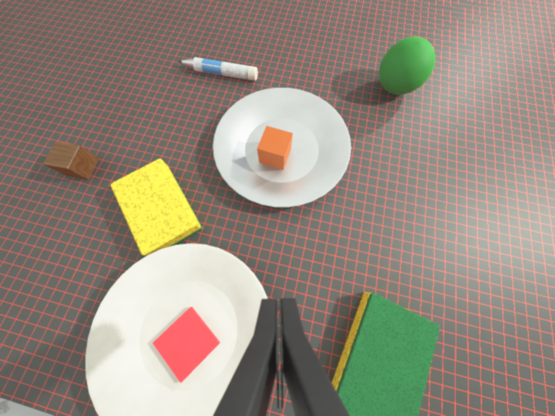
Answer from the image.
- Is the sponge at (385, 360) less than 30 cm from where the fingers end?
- Yes.
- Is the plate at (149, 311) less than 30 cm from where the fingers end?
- Yes.
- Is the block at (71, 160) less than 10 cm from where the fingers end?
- No.
